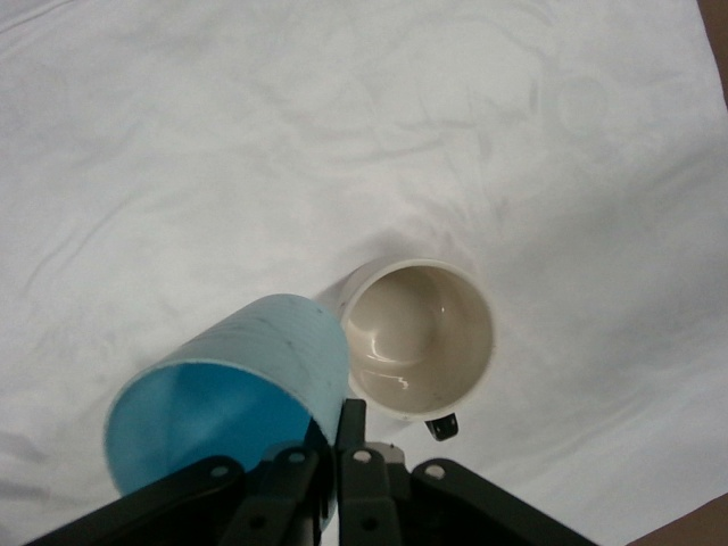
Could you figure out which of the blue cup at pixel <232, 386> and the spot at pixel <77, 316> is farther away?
The spot at pixel <77, 316>
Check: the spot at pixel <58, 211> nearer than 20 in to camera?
Yes
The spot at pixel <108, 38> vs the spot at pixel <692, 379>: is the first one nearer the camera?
Yes
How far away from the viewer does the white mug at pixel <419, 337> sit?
12.8 in
